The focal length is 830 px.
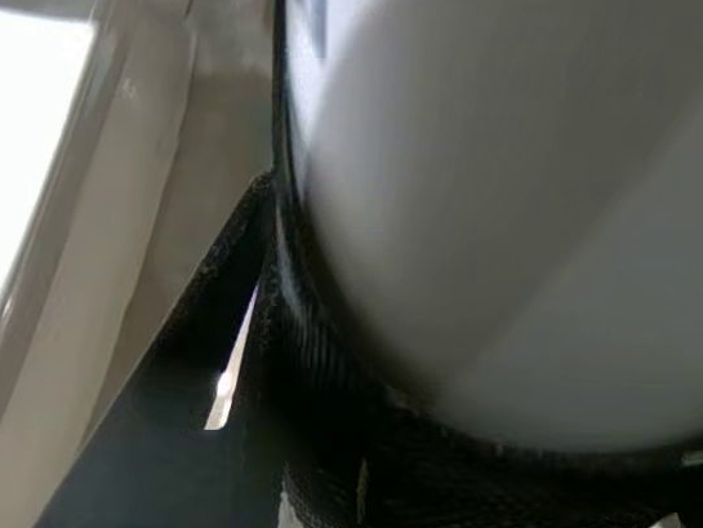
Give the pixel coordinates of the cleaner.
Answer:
[666, 93]

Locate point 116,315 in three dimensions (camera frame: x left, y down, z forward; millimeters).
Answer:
(186, 39, 671)

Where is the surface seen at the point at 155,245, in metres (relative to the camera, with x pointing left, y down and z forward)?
(0.168, -0.017, 0.725)

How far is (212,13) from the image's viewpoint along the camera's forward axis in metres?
0.79

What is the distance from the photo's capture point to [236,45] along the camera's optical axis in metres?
0.78

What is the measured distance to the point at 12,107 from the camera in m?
0.32

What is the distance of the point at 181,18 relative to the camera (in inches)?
30.84

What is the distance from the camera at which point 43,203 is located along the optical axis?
32.0 centimetres

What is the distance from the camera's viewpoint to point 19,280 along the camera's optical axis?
315 millimetres

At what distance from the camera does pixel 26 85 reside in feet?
1.06

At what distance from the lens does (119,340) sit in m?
0.69
